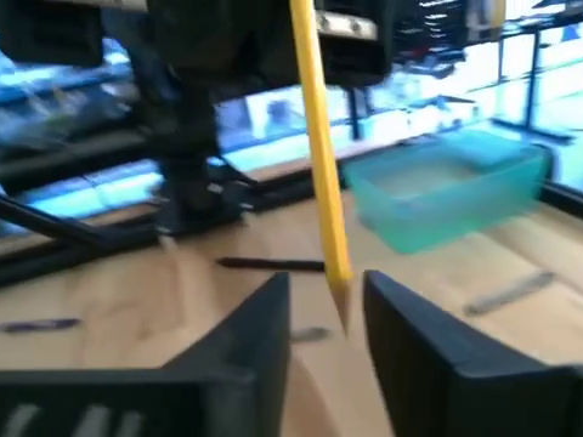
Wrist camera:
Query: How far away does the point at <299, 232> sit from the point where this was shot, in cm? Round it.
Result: 47
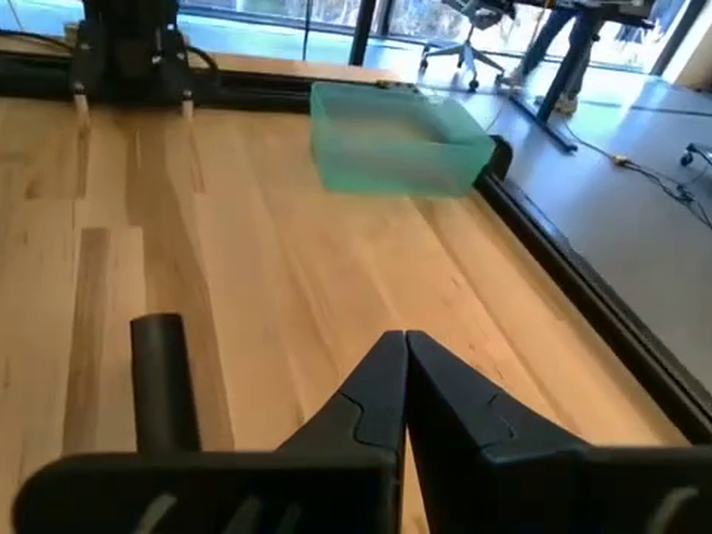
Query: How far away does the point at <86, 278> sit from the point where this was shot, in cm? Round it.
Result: 34
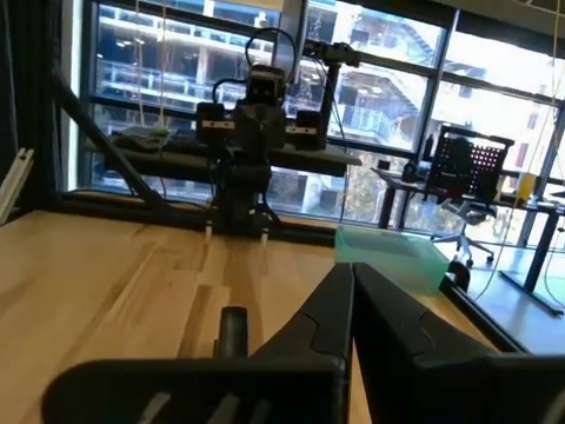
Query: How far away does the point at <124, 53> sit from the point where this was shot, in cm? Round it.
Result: 334
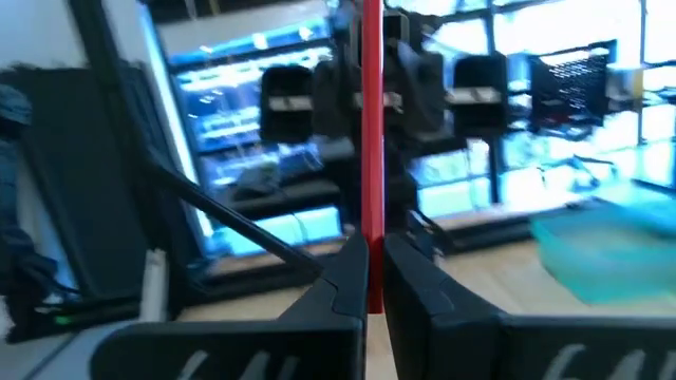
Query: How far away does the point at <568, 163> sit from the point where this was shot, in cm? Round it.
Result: 332
